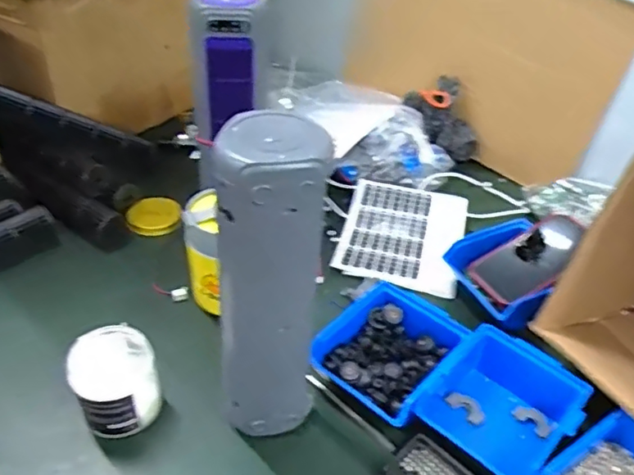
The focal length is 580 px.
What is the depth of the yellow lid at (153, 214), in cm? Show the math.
Edge pixels: (125, 216), (181, 216)
True size ≈ 7.9 cm
Size in the image = 181 - 125 = 56 px
Distance = focal length · true size / size in the image = 580 · 7.9 / 56 = 81.8 cm
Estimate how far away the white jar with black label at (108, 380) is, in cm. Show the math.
Edge pixels: (115, 324), (115, 438)
True size ≈ 11.2 cm
Size in the image = 438 - 324 = 114 px
Distance = focal length · true size / size in the image = 580 · 11.2 / 114 = 57.0 cm
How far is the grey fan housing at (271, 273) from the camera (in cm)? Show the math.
Edge pixels: (271, 109), (271, 435)
True size ≈ 27.9 cm
Size in the image = 435 - 109 = 326 px
Distance = focal length · true size / size in the image = 580 · 27.9 / 326 = 49.6 cm
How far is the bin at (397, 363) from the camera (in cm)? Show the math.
Edge pixels: (338, 315), (429, 381)
True size ≈ 11.8 cm
Size in the image = √((429 - 338)² + (381 - 315)²) = 112 px
Distance = focal length · true size / size in the image = 580 · 11.8 / 112 = 61.1 cm
